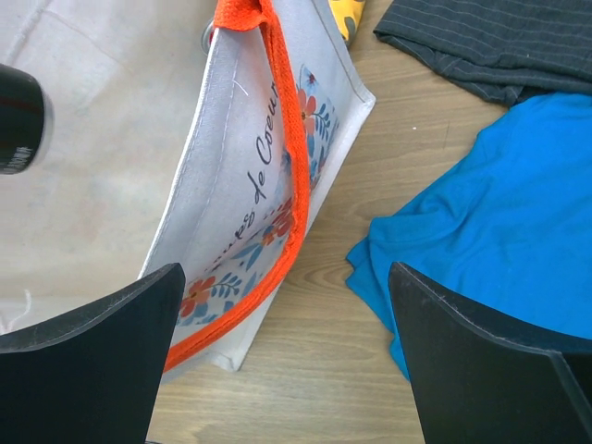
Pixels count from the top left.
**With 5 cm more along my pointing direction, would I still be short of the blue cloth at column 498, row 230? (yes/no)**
Yes

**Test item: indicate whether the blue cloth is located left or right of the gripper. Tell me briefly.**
Right for the blue cloth.

